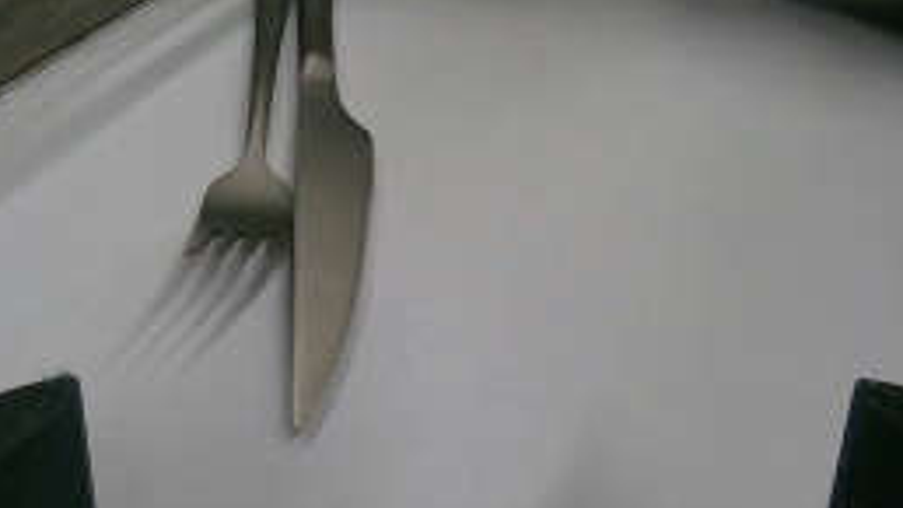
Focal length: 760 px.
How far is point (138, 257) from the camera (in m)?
0.18
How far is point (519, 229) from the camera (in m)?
0.20
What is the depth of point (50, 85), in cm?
21.5
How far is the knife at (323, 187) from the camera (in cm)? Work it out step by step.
Real size: about 1.9 cm
Edge pixels: (295, 187), (368, 188)
Apparent size = sqrt((368 - 295)^2 + (188 - 187)^2) = 73 px
Depth = focal length * real size / apparent size = 760 * 1.9 / 73 = 19.8 cm
